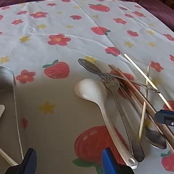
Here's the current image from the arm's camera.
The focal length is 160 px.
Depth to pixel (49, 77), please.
The camera is 0.291 m from pixel (49, 77).
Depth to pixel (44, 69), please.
The camera is 0.303 m from pixel (44, 69).
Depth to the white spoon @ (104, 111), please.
The camera is 0.245 m from the white spoon @ (104, 111).
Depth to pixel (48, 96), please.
The camera is 0.262 m from pixel (48, 96).
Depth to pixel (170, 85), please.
The camera is 0.328 m from pixel (170, 85).
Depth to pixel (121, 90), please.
The camera is 0.295 m from pixel (121, 90).
